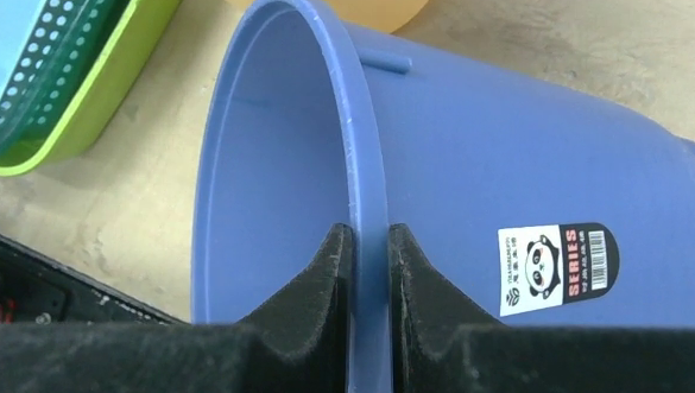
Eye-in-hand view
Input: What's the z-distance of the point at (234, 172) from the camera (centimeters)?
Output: It's 31.8 cm away.
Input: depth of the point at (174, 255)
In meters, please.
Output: Maybe 0.530 m.
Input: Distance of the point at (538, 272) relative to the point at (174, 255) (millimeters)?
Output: Roughly 426 mm in a straight line.
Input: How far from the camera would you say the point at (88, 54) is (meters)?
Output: Its depth is about 0.478 m.
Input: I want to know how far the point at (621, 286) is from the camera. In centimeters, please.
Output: Looks like 20.5 cm.
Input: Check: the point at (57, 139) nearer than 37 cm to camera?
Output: No.
